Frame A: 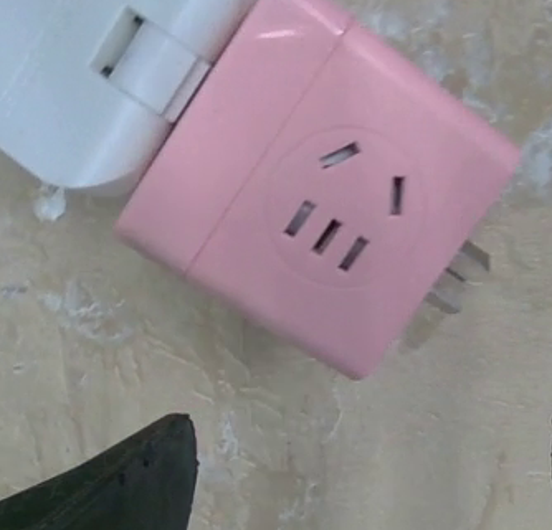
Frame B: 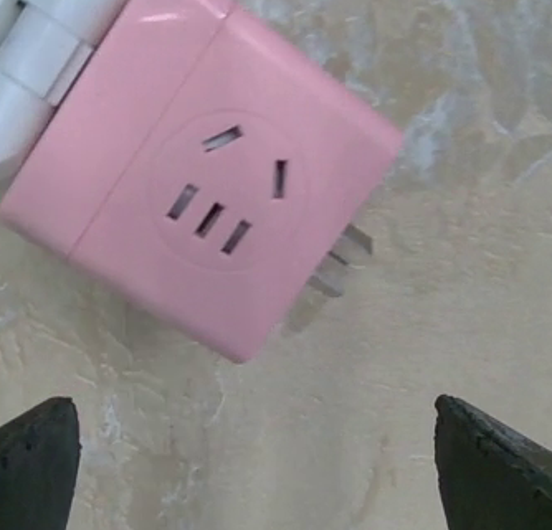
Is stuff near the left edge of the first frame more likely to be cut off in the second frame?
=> yes
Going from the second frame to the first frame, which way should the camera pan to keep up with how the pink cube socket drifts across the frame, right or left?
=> right
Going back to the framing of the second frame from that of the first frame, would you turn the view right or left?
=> right
